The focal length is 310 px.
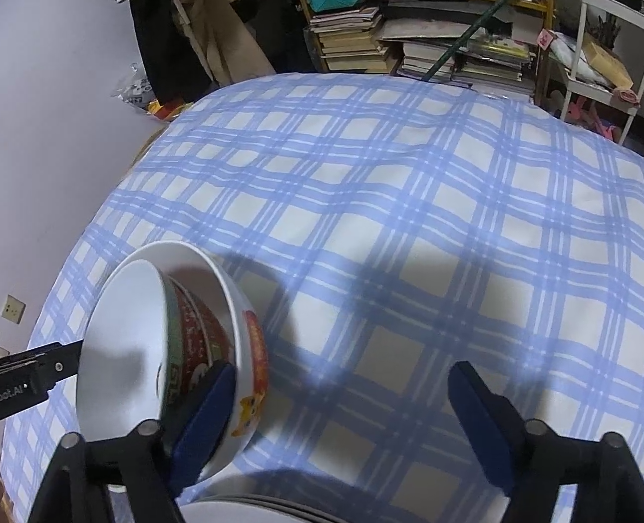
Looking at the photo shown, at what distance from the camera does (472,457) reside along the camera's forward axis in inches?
4.53

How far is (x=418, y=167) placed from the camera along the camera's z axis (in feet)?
0.68

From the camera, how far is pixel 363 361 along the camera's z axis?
154 mm

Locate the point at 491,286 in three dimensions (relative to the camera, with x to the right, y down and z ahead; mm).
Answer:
(97, 13, 157)

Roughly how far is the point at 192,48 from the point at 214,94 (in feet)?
1.83

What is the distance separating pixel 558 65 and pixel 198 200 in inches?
31.57

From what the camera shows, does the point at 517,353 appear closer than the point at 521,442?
No

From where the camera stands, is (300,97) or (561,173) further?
(300,97)

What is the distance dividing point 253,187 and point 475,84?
0.84 m

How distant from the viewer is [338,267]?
18.1cm

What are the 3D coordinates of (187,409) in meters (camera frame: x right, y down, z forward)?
(-0.039, 0.042, 0.075)

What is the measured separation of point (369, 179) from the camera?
213 mm

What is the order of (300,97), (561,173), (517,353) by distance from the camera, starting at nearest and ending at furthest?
1. (517,353)
2. (561,173)
3. (300,97)

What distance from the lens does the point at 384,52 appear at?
2.436 ft

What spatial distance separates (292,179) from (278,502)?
22.0 cm

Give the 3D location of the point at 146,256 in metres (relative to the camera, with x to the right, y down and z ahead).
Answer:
(-0.105, -0.004, 0.162)

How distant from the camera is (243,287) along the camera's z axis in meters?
0.20

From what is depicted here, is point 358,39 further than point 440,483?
Yes

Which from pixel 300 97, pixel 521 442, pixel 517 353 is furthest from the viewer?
pixel 300 97

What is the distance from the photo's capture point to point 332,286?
0.578ft

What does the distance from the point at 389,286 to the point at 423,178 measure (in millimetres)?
84

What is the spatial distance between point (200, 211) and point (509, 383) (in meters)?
0.26

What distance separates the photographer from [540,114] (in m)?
0.22
